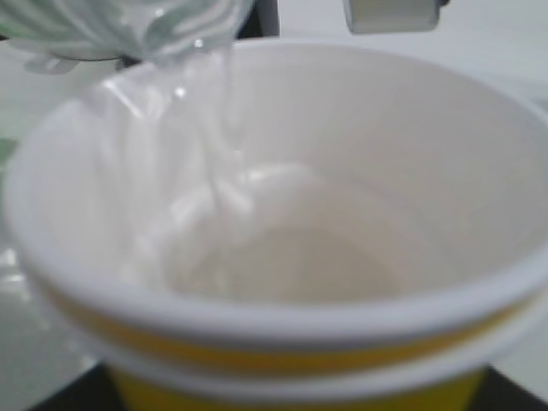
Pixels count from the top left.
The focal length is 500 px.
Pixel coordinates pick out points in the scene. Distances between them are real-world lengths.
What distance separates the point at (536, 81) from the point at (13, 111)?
0.335 meters.
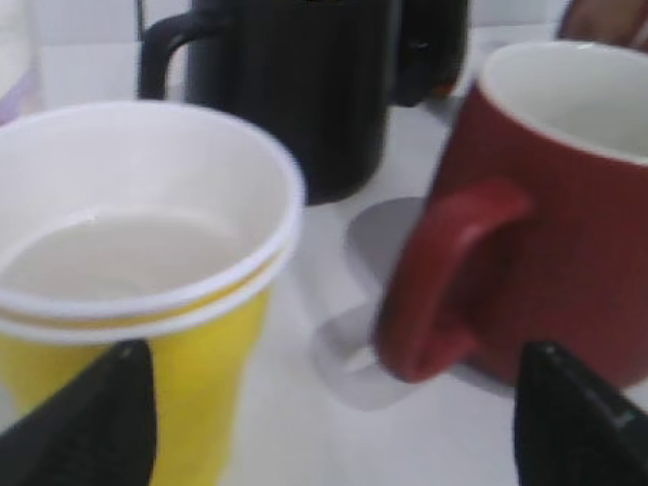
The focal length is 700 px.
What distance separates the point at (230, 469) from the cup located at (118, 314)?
0.087 meters.
